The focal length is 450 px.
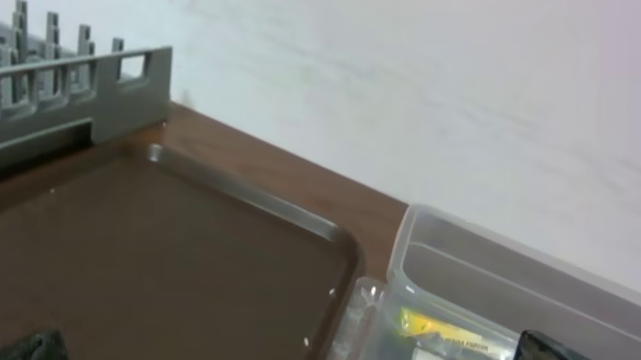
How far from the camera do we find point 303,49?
23.91 inches

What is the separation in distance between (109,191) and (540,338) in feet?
1.358

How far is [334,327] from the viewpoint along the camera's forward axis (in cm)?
35.8

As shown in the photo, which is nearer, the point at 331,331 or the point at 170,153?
the point at 331,331

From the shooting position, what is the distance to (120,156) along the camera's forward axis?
48.4 centimetres

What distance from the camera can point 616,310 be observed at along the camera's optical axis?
362mm

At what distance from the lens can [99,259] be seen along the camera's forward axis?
0.338 m

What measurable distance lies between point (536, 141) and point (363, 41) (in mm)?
240

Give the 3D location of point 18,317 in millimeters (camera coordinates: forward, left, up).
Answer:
(268, 193, -88)

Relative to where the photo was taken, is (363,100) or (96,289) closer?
(96,289)

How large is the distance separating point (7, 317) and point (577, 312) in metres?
0.414

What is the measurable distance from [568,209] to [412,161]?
0.194m

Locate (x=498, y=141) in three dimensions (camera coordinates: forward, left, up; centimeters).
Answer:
(57.1, -21.5, 4.7)

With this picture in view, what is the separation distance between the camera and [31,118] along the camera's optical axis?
0.396 meters

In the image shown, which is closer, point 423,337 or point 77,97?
point 423,337

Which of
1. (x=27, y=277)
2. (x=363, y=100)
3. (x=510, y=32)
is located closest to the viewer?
(x=27, y=277)

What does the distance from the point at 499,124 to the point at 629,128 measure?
0.433 feet

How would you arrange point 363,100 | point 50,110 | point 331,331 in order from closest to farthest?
1. point 331,331
2. point 50,110
3. point 363,100

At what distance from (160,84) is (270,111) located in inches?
6.07

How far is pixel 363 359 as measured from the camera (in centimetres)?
33.4

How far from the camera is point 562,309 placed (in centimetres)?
36.8

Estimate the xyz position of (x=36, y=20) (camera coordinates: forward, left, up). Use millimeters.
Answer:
(716, 467, 264)

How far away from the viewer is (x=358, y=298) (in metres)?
0.394
